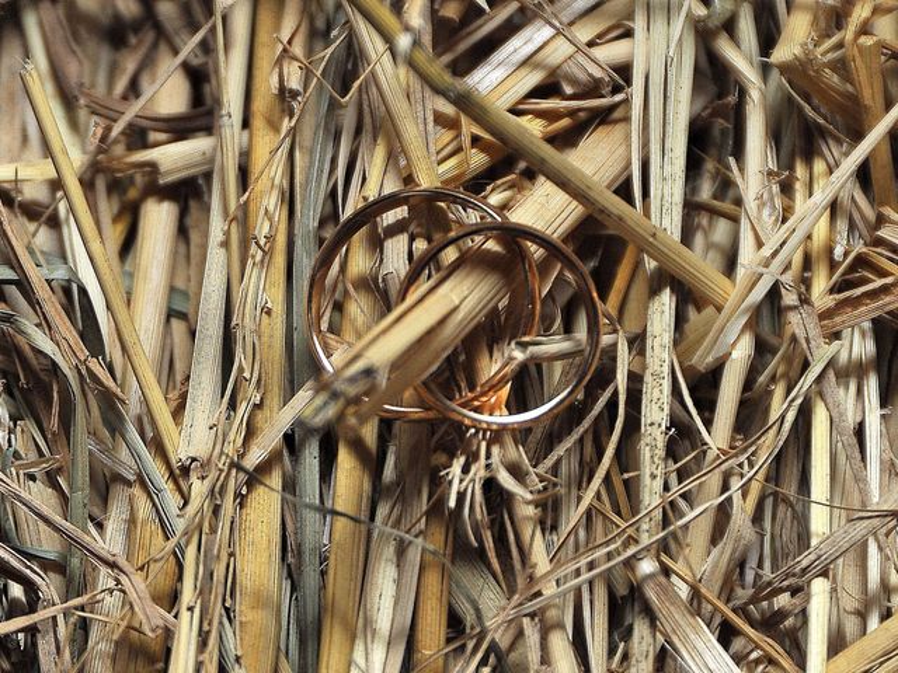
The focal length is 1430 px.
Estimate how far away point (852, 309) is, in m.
0.127
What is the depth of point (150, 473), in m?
0.126
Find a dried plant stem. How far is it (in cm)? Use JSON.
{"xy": [103, 268], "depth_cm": 12.8}
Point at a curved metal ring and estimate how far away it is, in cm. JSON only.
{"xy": [354, 230], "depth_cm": 12.2}
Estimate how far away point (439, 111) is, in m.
0.131
